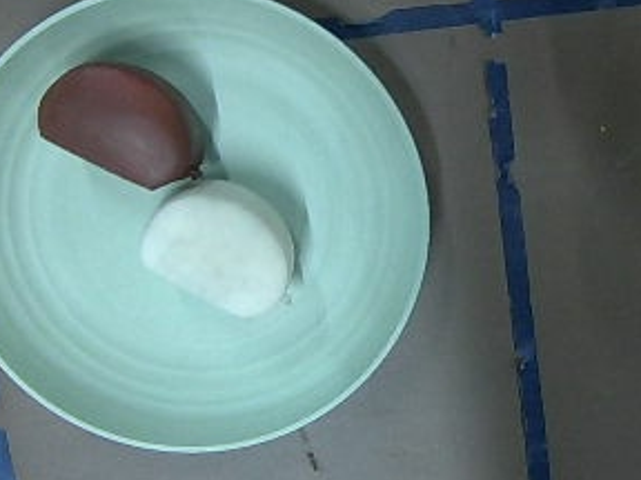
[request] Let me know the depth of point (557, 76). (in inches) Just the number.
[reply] 17.5
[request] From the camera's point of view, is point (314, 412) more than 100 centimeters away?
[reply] No.
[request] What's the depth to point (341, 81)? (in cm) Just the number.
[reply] 43.4
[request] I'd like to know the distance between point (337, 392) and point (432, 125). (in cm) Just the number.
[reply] 12.4
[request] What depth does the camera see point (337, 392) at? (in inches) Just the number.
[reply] 17.9
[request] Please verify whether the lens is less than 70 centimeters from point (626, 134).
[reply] Yes.
